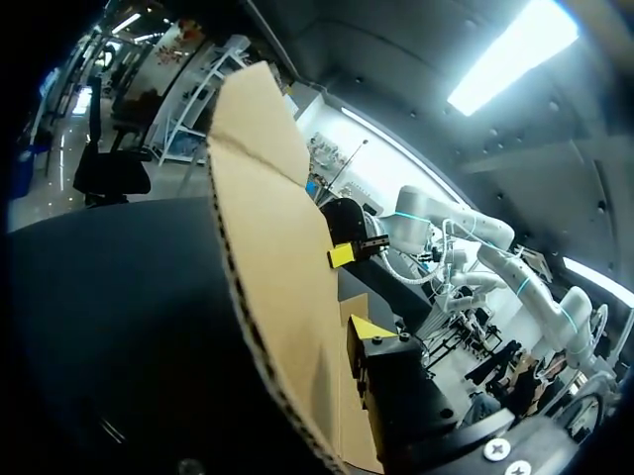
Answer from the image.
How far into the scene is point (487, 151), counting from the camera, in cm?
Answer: 245
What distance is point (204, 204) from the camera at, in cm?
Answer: 49
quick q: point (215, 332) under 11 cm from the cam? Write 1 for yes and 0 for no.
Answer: 0
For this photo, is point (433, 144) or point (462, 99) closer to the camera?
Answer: point (462, 99)
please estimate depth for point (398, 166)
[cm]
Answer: 446
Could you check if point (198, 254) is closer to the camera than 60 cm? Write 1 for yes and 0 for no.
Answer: 1
